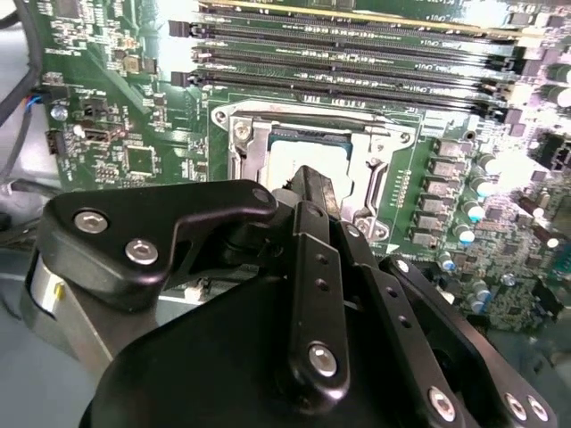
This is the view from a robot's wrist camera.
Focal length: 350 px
In terms of distance from the camera, does the spot at pixel (547, 268) exceed the spot at pixel (110, 132)? Format: JSON
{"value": true}
Of the spot at pixel (260, 379) and the spot at pixel (347, 178), which lies nearer to the camera? Format: JSON
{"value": "spot at pixel (260, 379)"}
Checking: how far is the spot at pixel (379, 205) from my camera right now (inches)? Roughly is fine. Format: JSON
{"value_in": 8}
The spot at pixel (347, 178) and the spot at pixel (547, 268): distance (inches)? Roughly is fine. Format: JSON
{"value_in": 5}
Guess how far the spot at pixel (277, 325) is from the lens. (in inches) Roughly is fine. Format: JSON
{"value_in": 3}
Could you estimate how far the spot at pixel (83, 179) is from the camera (inches)? Roughly is fine. Format: JSON
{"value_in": 8}
